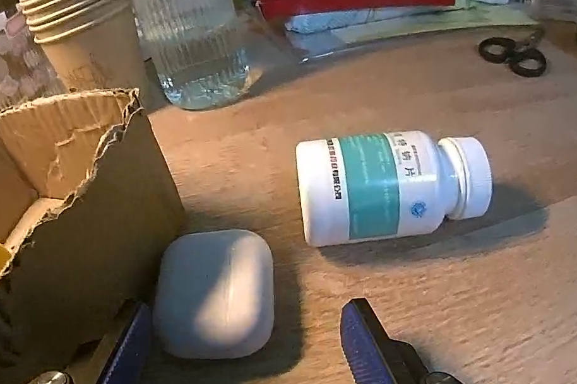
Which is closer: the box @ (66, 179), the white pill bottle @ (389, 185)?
the white pill bottle
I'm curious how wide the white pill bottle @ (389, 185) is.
approximately 0.04 m
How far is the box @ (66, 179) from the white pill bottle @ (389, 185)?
approximately 0.16 m
